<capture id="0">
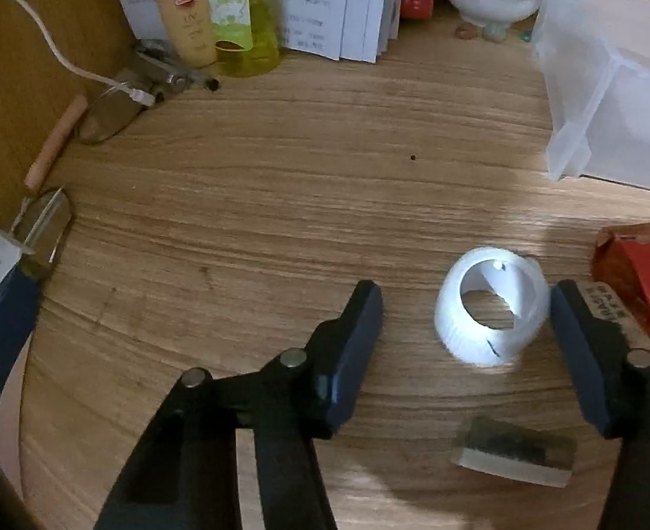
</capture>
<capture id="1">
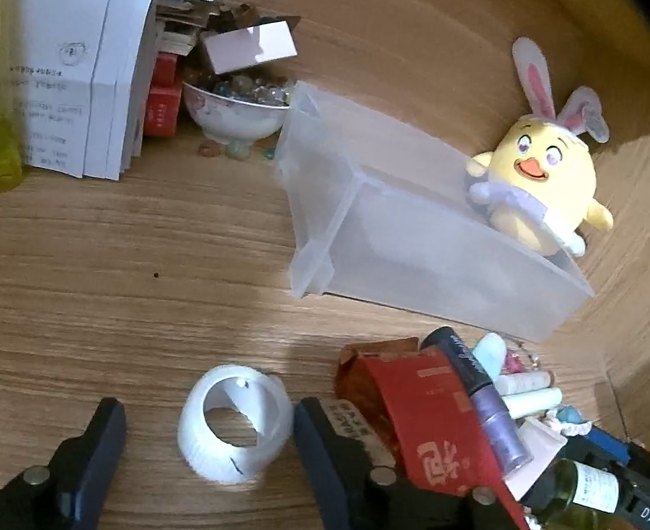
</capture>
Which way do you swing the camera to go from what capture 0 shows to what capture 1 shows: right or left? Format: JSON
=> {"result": "right"}
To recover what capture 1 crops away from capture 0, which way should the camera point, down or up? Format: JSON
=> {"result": "down"}
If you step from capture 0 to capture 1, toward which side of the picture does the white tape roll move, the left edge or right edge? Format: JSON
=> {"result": "left edge"}
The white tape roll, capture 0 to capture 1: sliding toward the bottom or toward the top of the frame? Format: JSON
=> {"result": "toward the bottom"}
